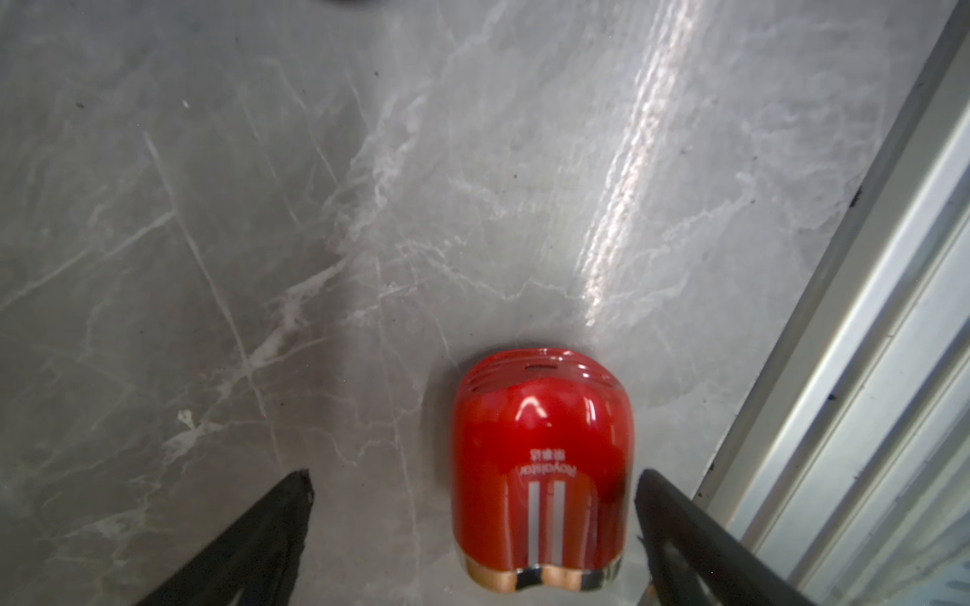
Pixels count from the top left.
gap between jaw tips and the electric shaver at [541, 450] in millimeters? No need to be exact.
22 millimeters
